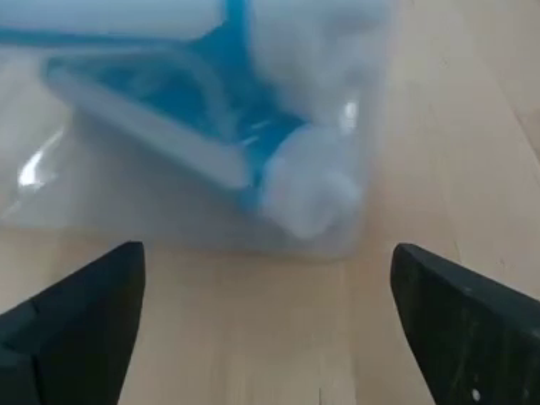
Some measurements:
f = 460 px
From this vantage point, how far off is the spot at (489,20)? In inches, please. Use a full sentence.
The distance from the camera to the spot at (489,20) is 12.6 inches.
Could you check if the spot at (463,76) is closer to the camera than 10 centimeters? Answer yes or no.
No
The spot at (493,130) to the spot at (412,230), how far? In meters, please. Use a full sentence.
The Euclidean distance from the spot at (493,130) to the spot at (412,230) measures 0.080 meters.
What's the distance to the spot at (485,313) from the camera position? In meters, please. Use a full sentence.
Measured from the camera, the spot at (485,313) is 0.078 meters away.
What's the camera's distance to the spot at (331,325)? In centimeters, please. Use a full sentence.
The distance from the camera to the spot at (331,325) is 18.6 centimeters.
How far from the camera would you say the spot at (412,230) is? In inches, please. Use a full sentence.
The estimated depth of the spot at (412,230) from the camera is 8.4 inches.
